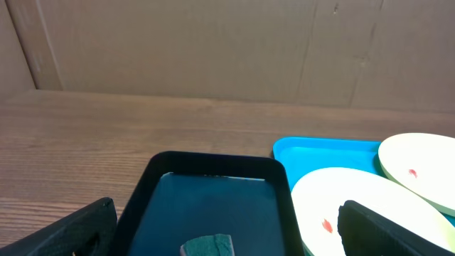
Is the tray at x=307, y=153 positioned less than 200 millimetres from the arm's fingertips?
No

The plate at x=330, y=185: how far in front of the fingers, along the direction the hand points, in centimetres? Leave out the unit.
18.7

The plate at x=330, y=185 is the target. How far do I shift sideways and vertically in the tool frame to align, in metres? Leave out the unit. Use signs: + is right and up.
0.146, -0.144

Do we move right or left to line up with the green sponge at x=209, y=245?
left

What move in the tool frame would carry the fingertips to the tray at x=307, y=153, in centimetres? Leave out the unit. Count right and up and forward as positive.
14.2, -15.1, 28.2

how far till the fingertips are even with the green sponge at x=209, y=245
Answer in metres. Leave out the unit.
0.080

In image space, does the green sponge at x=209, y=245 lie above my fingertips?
No

